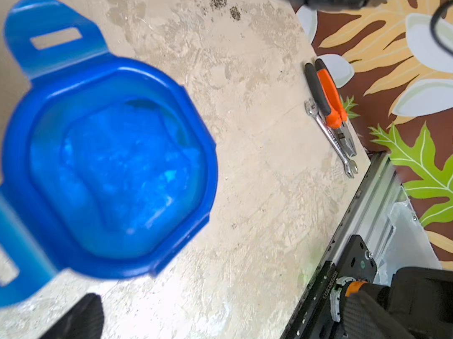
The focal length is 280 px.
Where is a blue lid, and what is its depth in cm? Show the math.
Pixel: (101, 202)
Edge pixels: (2, 152), (206, 222)
Size in the image = sqrt((206 - 2)^2 + (222 - 152)^2) = 216 px
True size: about 8.2 cm
Distance from the camera = focal length * true size / size in the image = 280 * 8.2 / 216 = 10.6 cm
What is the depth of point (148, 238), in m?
0.114
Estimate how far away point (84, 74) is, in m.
0.110
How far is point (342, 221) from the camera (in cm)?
44.7
